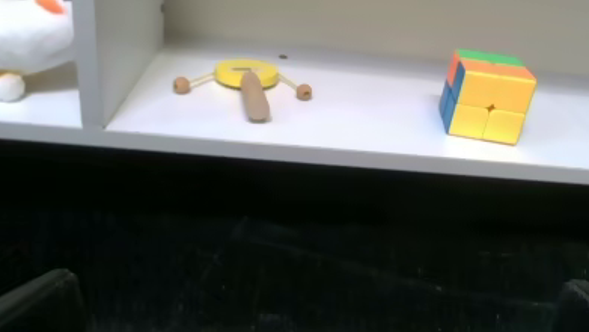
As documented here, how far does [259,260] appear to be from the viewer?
34.3cm

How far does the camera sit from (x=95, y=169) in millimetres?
413

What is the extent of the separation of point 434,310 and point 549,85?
26.9cm

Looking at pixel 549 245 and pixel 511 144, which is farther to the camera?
pixel 549 245

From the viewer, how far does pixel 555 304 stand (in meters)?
0.331

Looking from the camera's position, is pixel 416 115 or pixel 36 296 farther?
pixel 416 115

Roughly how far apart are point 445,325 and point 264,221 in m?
0.147

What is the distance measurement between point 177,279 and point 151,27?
0.197 meters

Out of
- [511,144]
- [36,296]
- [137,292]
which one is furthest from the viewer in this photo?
[511,144]

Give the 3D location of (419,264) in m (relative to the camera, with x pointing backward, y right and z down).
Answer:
(-0.352, 0.089, 0.070)

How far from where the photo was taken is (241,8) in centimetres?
45.1

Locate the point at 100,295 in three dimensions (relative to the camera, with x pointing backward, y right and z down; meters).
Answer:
(-0.305, -0.115, 0.076)

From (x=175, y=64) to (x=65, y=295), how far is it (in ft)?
1.077

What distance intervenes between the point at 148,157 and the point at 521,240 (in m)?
0.318

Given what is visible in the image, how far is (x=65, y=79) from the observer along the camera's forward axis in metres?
0.346

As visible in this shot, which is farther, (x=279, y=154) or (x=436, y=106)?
(x=436, y=106)

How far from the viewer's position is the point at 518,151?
13.09 inches

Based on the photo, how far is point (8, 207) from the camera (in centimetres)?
36.5

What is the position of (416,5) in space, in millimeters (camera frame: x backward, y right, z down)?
(-450, 115, -151)

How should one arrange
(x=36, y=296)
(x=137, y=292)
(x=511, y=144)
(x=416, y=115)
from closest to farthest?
(x=36, y=296), (x=137, y=292), (x=511, y=144), (x=416, y=115)

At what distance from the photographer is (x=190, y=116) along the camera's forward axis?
32.5 centimetres

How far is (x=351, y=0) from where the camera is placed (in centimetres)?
44.7
